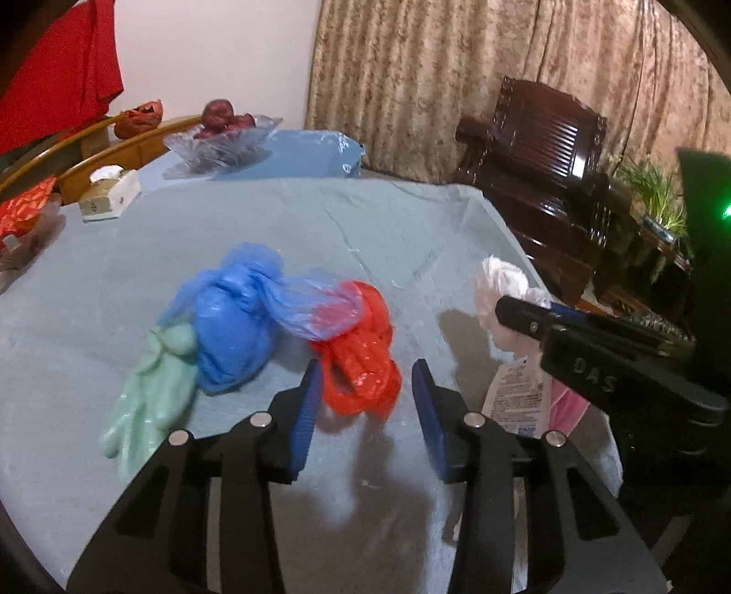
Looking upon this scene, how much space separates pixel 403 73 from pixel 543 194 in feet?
4.37

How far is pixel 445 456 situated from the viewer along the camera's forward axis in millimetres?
66

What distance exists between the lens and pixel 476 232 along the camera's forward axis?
0.32 metres

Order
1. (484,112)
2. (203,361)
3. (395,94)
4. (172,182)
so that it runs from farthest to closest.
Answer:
(395,94), (484,112), (172,182), (203,361)

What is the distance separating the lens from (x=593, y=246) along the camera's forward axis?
0.91 meters

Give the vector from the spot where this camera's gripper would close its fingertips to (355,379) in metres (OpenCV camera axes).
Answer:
(-0.006, 0.004, 0.003)

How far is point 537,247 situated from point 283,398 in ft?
4.16

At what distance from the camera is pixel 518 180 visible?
130.4cm

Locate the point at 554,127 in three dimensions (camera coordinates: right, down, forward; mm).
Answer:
(1113, -1025, 1160)

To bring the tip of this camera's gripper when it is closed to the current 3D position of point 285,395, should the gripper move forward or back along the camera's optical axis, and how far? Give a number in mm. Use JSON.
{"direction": "back", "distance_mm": 38}

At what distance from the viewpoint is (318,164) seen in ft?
1.75

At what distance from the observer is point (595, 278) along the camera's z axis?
49.64 inches

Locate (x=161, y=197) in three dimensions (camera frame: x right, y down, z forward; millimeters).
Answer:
(-346, -172, 356)

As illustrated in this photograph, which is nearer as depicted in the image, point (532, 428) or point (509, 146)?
point (532, 428)

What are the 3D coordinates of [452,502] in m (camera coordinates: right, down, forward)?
(0.047, 0.112, 0.120)

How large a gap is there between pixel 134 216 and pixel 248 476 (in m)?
0.46

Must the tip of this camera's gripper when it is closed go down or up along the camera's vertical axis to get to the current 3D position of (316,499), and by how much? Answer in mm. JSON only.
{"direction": "down", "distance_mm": 70}

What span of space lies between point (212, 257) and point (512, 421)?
11.61 inches

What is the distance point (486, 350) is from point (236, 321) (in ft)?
0.58

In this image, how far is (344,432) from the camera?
0.15 m

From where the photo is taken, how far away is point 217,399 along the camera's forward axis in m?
0.15

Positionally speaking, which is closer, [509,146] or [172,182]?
[172,182]

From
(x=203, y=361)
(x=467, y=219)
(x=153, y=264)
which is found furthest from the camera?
(x=467, y=219)

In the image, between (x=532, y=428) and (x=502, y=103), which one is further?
(x=502, y=103)

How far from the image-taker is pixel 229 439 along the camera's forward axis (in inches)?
2.55

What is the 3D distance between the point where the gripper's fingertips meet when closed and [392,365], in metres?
0.02

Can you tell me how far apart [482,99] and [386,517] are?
208.6cm
